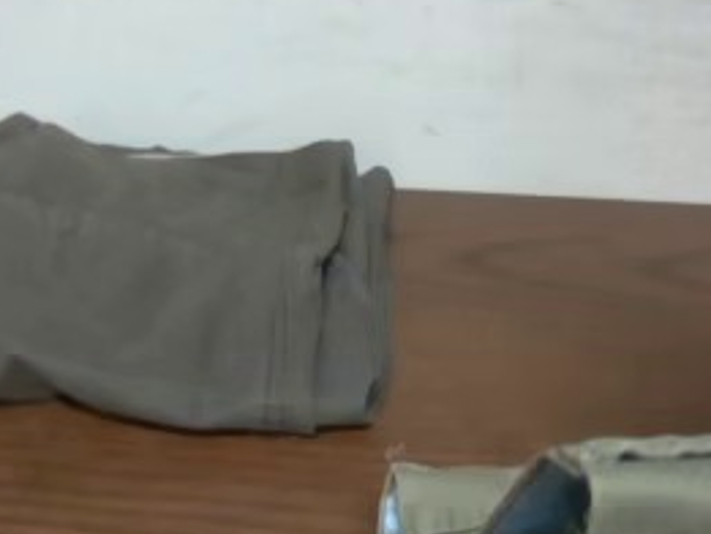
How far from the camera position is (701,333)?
460 millimetres

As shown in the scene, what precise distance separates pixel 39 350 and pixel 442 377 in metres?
0.178

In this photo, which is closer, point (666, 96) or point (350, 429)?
point (350, 429)

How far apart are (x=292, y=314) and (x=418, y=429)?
0.078 meters

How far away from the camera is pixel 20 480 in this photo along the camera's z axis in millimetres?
356

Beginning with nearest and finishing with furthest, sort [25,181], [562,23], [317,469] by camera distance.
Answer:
[317,469] < [25,181] < [562,23]

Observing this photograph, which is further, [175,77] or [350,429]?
[175,77]

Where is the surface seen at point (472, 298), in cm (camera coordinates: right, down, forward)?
(6.6, 1.8, 48.6)

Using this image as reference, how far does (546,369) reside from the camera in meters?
0.429

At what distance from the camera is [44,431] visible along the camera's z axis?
1.257 feet

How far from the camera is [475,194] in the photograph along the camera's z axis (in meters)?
0.610

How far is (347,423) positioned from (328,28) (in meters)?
0.284

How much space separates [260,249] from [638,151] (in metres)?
0.281

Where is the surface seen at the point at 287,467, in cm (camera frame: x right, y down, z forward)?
(-2.7, 8.2, 36.5)

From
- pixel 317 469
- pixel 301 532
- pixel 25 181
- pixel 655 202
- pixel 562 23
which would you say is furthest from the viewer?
pixel 655 202

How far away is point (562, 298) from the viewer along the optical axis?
0.488 meters

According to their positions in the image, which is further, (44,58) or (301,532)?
(44,58)

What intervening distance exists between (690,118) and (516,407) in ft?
0.926

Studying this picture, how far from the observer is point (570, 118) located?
58.1cm

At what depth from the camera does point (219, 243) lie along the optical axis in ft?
1.535

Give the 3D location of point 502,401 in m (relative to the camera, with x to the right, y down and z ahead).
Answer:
(0.069, 0.063, 0.404)

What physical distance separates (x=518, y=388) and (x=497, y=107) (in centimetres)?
23.3

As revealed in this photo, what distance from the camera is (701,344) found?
44.9 centimetres
